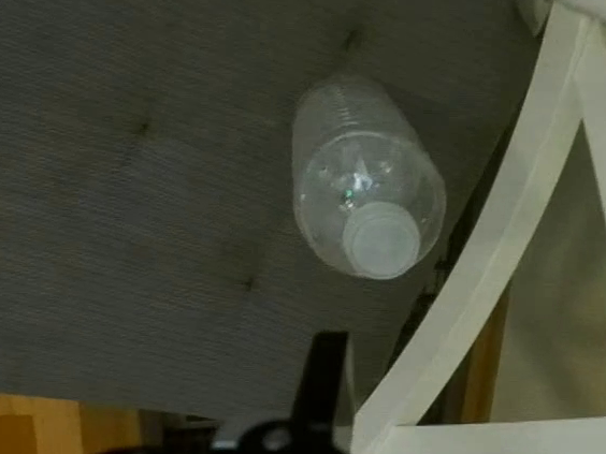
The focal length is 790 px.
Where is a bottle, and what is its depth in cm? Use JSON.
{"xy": [369, 182], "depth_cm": 30.9}
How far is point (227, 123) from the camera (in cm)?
45.3
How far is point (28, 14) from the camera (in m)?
0.401
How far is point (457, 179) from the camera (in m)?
0.502
